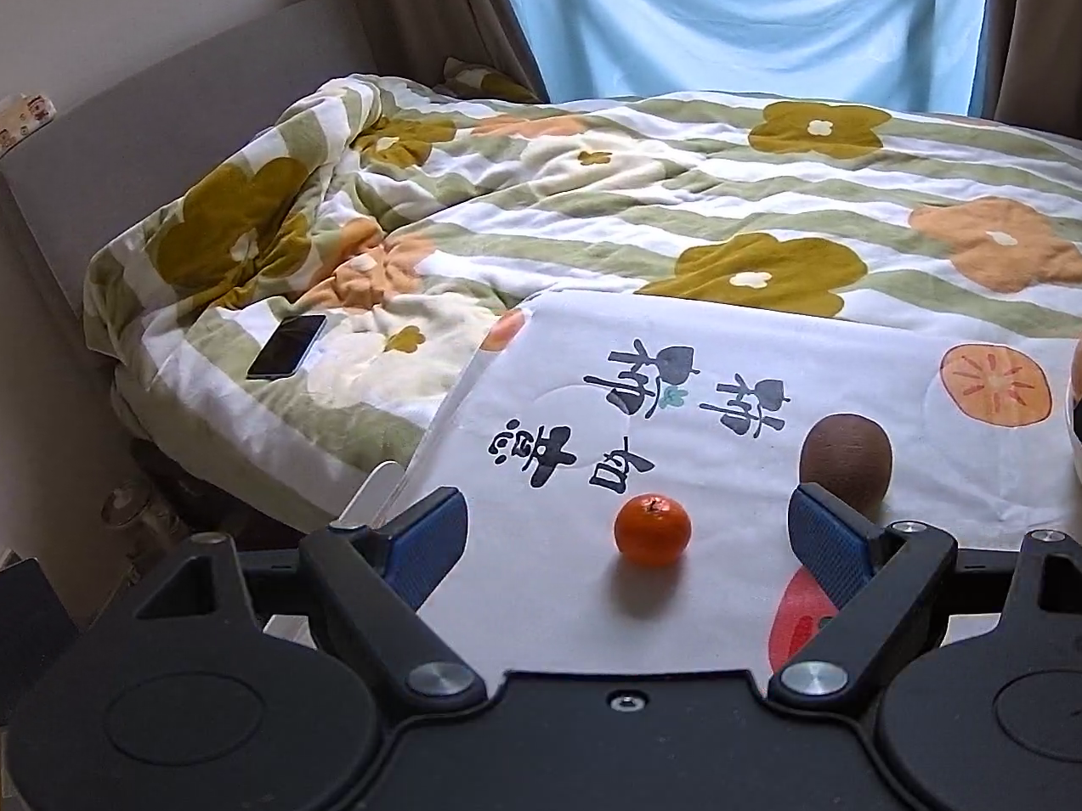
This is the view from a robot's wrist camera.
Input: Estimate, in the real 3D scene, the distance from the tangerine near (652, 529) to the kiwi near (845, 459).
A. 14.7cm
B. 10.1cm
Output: B. 10.1cm
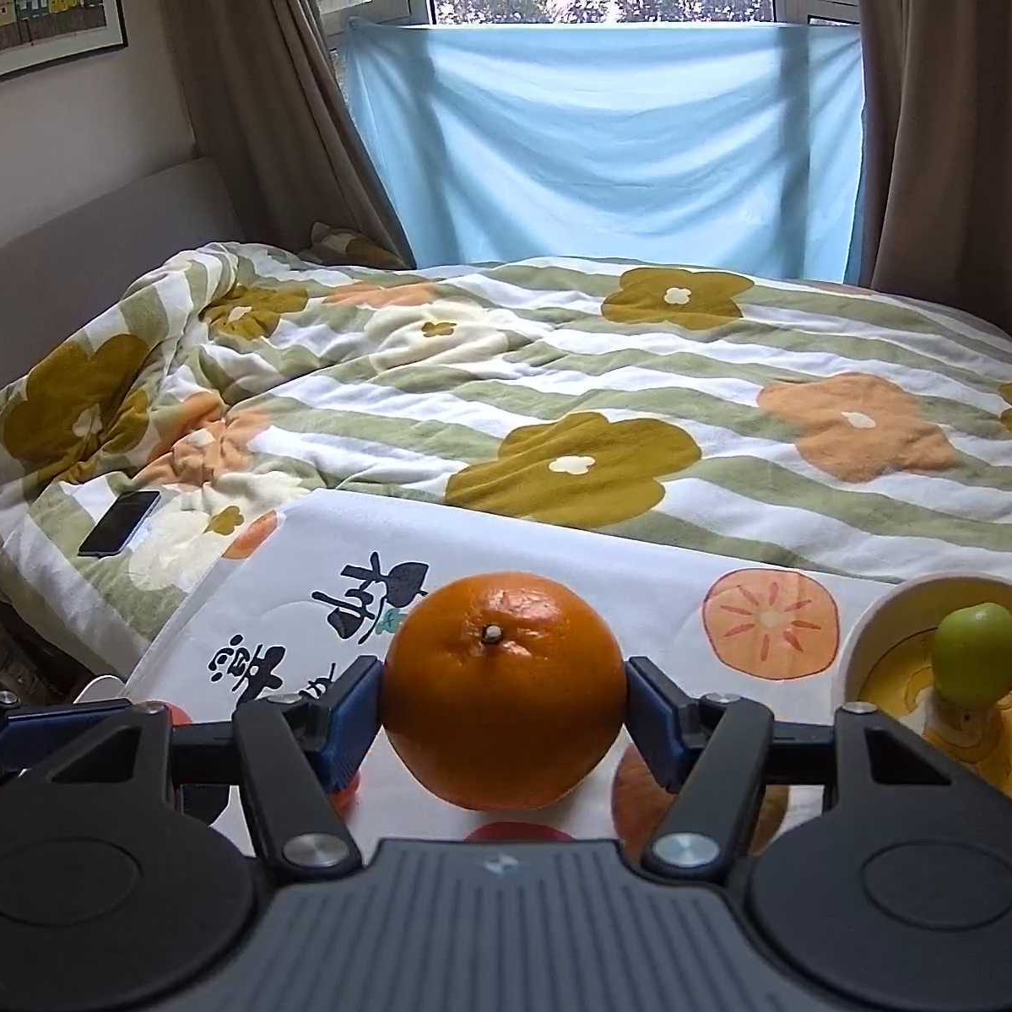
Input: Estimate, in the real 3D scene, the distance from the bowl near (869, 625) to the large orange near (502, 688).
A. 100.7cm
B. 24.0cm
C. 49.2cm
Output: B. 24.0cm
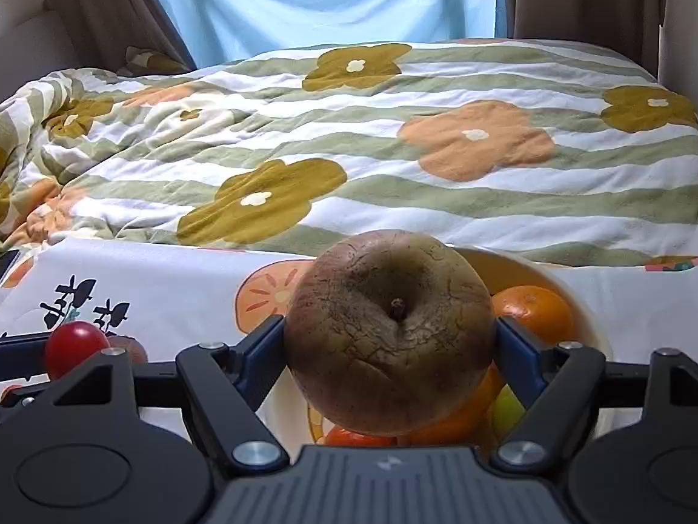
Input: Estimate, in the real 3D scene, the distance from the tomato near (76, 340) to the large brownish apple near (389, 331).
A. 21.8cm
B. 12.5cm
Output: B. 12.5cm
